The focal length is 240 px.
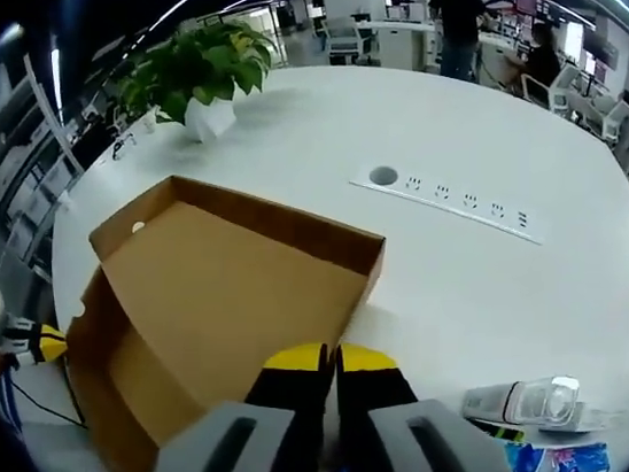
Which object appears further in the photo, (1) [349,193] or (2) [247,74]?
(2) [247,74]

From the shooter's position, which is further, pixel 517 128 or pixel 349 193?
pixel 517 128

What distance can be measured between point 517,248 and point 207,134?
65.5 cm

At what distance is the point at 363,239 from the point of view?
17.4 centimetres

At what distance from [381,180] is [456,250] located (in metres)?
0.144

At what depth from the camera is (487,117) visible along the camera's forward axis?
0.396 m

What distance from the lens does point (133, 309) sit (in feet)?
0.559

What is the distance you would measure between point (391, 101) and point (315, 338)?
1.751ft

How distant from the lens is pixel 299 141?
0.429m

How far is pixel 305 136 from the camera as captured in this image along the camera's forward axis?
0.439 metres

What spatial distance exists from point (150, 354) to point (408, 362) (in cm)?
21.7

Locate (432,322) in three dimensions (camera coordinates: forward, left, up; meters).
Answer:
(0.200, -0.111, -0.083)

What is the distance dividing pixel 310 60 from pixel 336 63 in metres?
1.155

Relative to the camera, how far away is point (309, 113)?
1.651 ft

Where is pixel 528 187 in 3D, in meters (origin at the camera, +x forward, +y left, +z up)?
(0.264, -0.335, 0.078)

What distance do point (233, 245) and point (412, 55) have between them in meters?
3.036

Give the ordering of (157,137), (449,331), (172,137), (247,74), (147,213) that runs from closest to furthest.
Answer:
(449,331), (147,213), (247,74), (172,137), (157,137)

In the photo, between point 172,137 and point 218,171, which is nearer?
point 218,171

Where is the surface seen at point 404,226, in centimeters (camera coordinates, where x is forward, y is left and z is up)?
(27.2, -10.6, 1.1)

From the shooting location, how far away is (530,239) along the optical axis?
21.8cm

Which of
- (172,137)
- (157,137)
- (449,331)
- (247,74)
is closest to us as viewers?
(449,331)

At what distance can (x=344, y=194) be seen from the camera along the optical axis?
1.055 ft

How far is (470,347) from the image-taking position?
17.5cm
